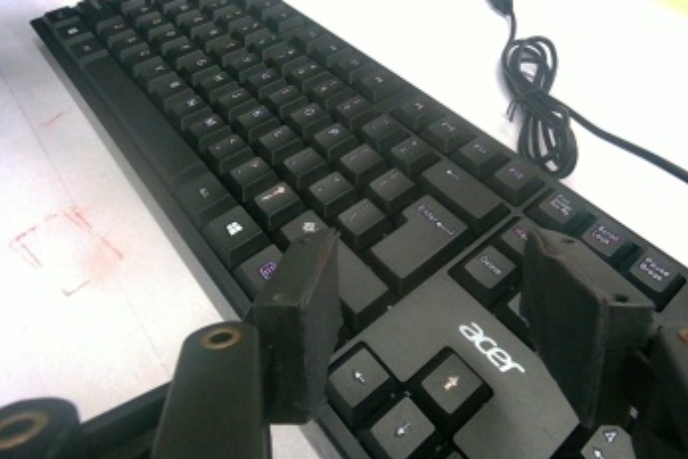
How far should the jaws open to grab the Shift key at (426, 241)? [centimeters]
=> 1.9
closest to cam between the Shift key at (426, 241) and the space bar at (160, 144)?
=> Shift key
